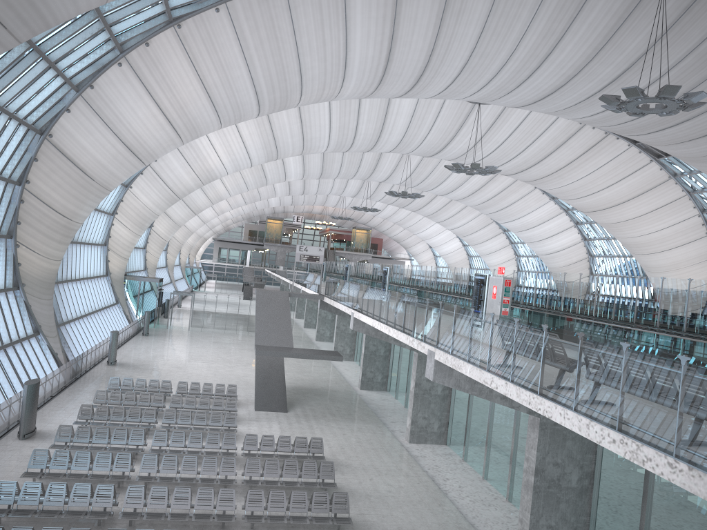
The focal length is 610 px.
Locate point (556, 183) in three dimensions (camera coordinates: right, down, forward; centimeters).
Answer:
(1747, -703, 5261)

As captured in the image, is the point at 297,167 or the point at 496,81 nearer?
the point at 496,81

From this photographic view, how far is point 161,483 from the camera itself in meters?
17.3

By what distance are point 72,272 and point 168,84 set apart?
1607 centimetres

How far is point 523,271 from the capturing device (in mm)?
23664

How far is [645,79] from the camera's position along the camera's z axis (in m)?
30.4

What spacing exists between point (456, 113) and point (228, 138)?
16615 mm

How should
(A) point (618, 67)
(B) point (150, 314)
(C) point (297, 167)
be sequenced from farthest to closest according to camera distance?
1. (C) point (297, 167)
2. (B) point (150, 314)
3. (A) point (618, 67)

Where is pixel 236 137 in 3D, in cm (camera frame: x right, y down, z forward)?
(-835, -908, 4367)

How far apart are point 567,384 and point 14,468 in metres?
15.9

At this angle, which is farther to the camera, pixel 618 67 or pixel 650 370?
pixel 618 67

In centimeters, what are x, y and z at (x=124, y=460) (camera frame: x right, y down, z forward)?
(-639, 546, 1709)

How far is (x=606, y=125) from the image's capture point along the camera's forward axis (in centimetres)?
3700

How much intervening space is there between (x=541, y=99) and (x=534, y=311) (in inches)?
724

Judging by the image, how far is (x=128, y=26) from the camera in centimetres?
2163

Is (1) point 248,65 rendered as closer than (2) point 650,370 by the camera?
No

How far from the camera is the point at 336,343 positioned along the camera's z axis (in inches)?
1731

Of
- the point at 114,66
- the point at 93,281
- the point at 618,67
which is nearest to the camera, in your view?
the point at 114,66

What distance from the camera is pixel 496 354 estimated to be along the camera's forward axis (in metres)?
10.7

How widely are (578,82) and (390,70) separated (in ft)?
32.2

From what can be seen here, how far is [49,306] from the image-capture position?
29.0 m

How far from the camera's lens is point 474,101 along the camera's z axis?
36232mm

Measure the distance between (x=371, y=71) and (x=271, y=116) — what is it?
596 inches
